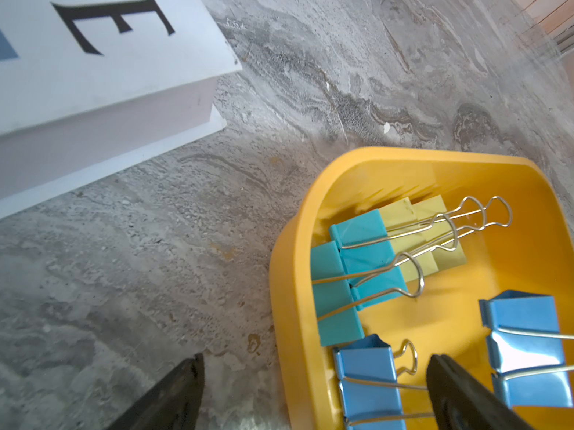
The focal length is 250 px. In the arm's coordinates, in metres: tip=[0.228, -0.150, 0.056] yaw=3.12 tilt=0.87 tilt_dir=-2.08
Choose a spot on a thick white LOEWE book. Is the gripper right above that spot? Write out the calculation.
Thick white LOEWE book: pixel (92, 80)
Going straight down, the gripper lands at: (279, 343)
Error right in the image ≈ -0.082 m
Error up in the image ≈ 0.085 m
Image right, in the arm's axes = (cos(yaw), sin(yaw)) = (cos(3.12), sin(3.12)) = (-1.000, 0.022)
Image up, in the arm's axes = (-sin(yaw), cos(yaw)) = (-0.022, -1.000)
Move = error right × image right + error up × image up = -0.082 × (-1.000, 0.022) + 0.085 × (-0.022, -1.000) = (0.080, -0.087) m
Target = tip + move = (0.228, -0.150) + (0.080, -0.087) = (0.308, -0.237) m
Distance to move = √(0.080² + (-0.087)²) = 0.118 m
Lined up (within 0.02 m)? 0.118 ≥ 0.02, so no
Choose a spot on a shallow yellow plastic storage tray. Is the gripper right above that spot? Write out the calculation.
Shallow yellow plastic storage tray: pixel (521, 257)
Going straight down, the gripper lands at: (279, 343)
Error right in the image ≈ 0.207 m
Error up in the image ≈ 0.052 m
Image right, in the arm's axes = (cos(yaw), sin(yaw)) = (cos(3.12), sin(3.12)) = (-1.000, 0.022)
Image up, in the arm's axes = (-sin(yaw), cos(yaw)) = (-0.022, -1.000)
Move = error right × image right + error up × image up = 0.207 × (-1.000, 0.022) + 0.052 × (-0.022, -1.000) = (-0.208, -0.047) m
Target = tip + move = (0.228, -0.150) + (-0.208, -0.047) = (0.020, -0.197) m
Distance to move = √((-0.208)² + (-0.047)²) = 0.213 m
Lined up (within 0.02 m)? 0.213 ≥ 0.02, so no
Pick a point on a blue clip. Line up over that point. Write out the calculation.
Blue clip: pixel (518, 353)
Going straight down, the gripper lands at: (279, 343)
Error right in the image ≈ 0.103 m
Error up in the image ≈ -0.003 m
Image right, in the arm's axes = (cos(yaw), sin(yaw)) = (cos(3.12), sin(3.12)) = (-1.000, 0.022)
Image up, in the arm's axes = (-sin(yaw), cos(yaw)) = (-0.022, -1.000)
Move = error right × image right + error up × image up = 0.103 × (-1.000, 0.022) + (-0.003) × (-0.022, -1.000) = (-0.103, 0.005) m
Target = tip + move = (0.228, -0.150) + (-0.103, 0.005) = (0.125, -0.145) m
Distance to move = √((-0.103)² + 0.005²) = 0.103 m
Lined up already (within 0.02 m)? 0.103 ≥ 0.02, so no
